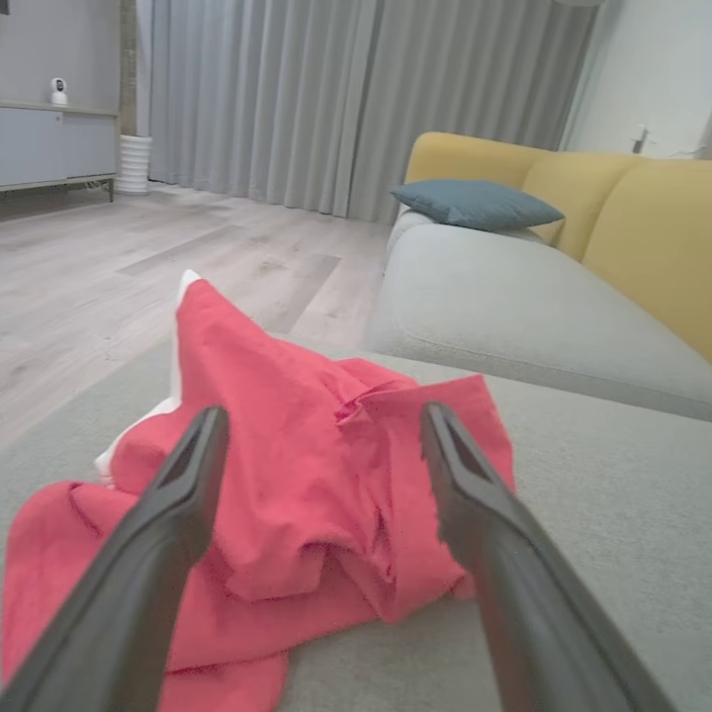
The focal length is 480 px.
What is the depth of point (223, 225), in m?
2.783
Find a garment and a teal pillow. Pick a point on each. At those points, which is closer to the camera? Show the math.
Garment: at (318, 453), depth ≈ 23.7 cm
Teal pillow: at (468, 204), depth ≈ 167.4 cm
Comparison: 23.7 < 167.4
Answer: garment
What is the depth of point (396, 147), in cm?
354.1
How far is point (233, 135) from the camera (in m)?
3.684
